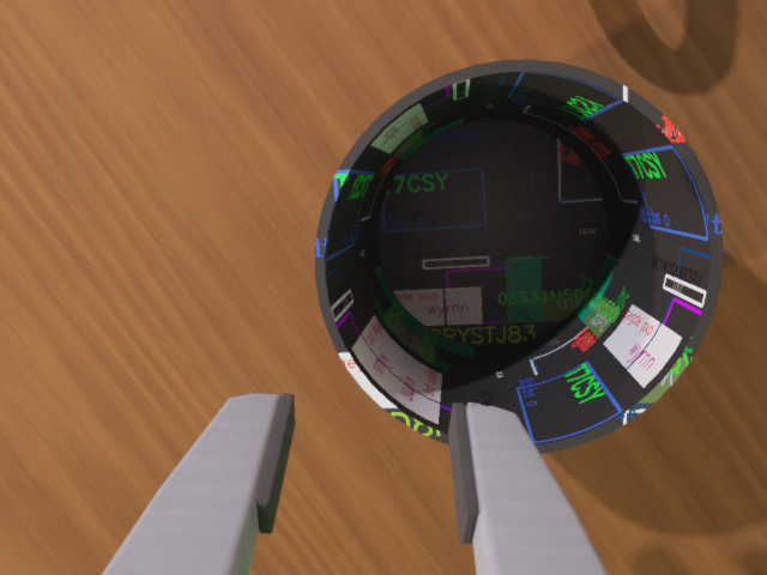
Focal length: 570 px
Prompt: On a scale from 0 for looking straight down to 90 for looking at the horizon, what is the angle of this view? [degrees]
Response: 13

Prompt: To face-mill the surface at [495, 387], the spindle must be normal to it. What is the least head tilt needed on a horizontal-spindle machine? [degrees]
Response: 1

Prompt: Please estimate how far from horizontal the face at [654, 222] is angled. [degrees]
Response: 89

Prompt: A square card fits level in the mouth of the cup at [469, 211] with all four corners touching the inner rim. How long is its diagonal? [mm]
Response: 71

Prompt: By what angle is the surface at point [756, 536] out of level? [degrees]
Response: 0

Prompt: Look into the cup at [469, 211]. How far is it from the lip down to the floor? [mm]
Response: 68

